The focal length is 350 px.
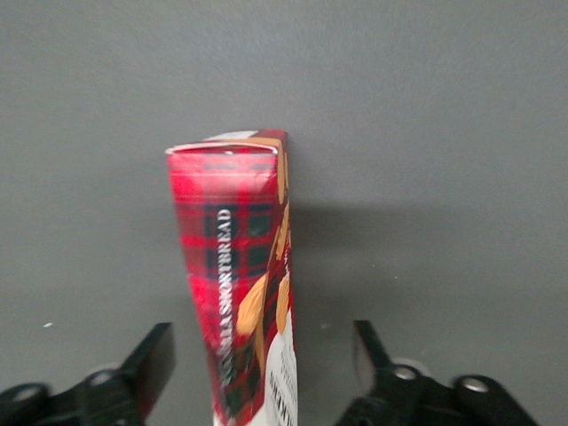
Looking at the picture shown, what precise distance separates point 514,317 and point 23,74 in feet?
1.249

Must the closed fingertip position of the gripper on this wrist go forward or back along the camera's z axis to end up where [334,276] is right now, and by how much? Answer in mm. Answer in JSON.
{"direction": "forward", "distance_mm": 90}

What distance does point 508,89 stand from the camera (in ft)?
0.711

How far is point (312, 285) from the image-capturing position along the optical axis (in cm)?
25.6

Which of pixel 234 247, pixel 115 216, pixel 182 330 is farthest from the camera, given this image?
pixel 182 330

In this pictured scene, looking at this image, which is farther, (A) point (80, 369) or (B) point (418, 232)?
(A) point (80, 369)

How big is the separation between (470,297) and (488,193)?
0.080 meters

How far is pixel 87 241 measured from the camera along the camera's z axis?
0.808 ft

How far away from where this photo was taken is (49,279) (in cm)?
25.4

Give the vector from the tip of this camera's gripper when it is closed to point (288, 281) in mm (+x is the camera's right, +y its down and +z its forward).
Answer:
(14, -6, 84)

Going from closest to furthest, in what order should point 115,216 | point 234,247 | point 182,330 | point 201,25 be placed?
point 234,247, point 201,25, point 115,216, point 182,330

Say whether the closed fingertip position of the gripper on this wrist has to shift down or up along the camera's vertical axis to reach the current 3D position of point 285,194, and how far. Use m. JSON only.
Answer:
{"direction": "up", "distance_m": 0.065}

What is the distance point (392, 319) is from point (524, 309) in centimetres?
10.0

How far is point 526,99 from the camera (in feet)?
0.717

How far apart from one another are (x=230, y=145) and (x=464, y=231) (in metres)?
0.188

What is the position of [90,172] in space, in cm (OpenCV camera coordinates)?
(-13.3, -3.1, 23.2)

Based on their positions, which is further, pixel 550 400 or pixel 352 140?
pixel 550 400

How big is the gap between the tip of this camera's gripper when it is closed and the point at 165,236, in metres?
0.117

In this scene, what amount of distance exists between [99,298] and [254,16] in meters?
0.226

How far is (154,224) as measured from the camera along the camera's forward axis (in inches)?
9.56

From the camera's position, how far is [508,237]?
0.244 meters

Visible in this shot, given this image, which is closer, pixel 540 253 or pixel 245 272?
pixel 245 272

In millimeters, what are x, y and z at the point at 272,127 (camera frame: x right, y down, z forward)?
(-9, -59, 224)

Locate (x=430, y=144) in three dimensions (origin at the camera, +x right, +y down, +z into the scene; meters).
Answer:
(0.095, -0.049, 0.227)

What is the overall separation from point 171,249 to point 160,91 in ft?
0.353

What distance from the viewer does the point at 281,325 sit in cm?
22.7

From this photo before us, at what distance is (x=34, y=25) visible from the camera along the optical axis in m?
0.208
